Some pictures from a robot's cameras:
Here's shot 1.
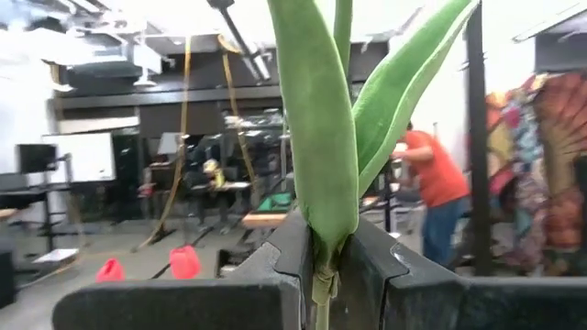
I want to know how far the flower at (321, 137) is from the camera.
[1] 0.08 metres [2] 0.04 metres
1
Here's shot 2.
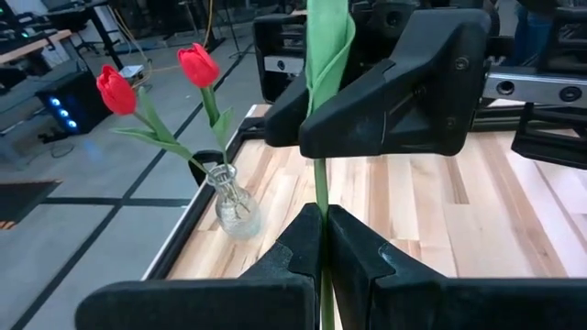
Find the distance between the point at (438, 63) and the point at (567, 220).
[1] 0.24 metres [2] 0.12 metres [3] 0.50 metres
3
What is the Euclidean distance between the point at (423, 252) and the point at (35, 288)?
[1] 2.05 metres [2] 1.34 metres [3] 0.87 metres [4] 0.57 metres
1
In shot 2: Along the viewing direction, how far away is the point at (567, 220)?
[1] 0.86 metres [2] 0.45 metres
2
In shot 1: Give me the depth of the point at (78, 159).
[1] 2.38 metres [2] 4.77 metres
2
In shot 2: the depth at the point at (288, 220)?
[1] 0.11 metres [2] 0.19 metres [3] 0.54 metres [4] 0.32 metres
3
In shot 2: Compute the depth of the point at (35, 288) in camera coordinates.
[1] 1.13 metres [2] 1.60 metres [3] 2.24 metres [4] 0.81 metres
2
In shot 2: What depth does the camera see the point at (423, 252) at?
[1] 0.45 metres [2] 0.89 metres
1
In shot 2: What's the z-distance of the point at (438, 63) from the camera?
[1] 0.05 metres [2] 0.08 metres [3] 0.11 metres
3
